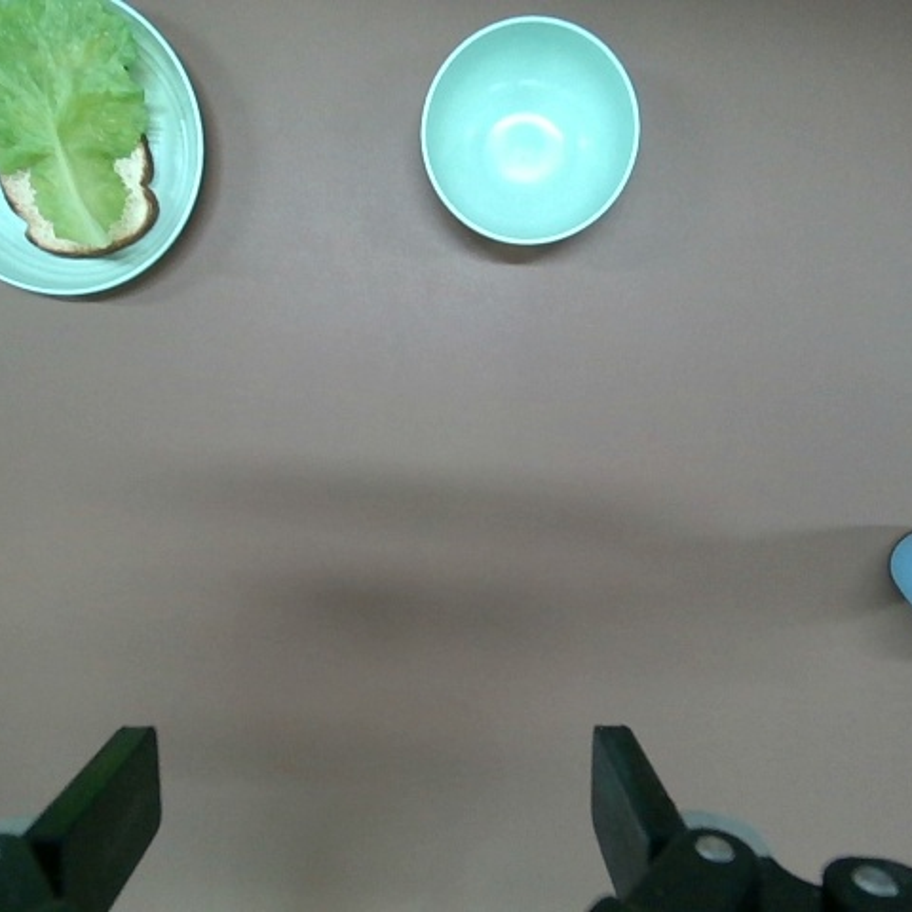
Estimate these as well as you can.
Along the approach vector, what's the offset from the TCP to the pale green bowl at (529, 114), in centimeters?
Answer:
34.9 centimeters along the approach axis.
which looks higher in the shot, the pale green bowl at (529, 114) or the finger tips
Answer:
The pale green bowl at (529, 114) is higher in the shot.
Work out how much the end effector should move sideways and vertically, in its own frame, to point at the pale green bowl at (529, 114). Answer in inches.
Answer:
It's 3.1 inches right and 10.5 inches up.
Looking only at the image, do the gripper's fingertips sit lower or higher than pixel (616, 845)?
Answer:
The gripper's fingertips are higher in the image.
